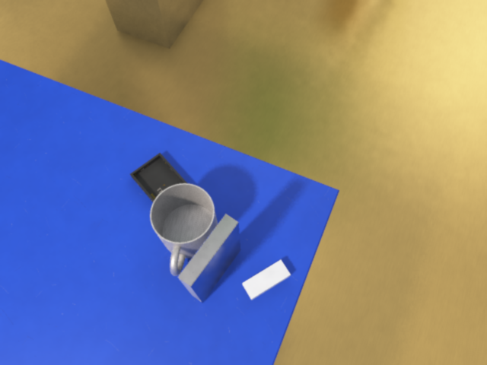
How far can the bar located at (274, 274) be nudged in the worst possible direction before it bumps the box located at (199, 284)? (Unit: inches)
1.2 inches
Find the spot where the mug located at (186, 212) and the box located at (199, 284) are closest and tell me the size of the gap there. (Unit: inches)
0.7 inches
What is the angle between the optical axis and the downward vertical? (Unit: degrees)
25 deg
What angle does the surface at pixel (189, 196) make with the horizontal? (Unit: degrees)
90 deg
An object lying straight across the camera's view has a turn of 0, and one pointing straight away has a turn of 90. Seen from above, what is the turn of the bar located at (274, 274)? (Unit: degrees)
31 deg
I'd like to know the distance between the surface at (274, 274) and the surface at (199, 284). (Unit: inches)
4.8 inches
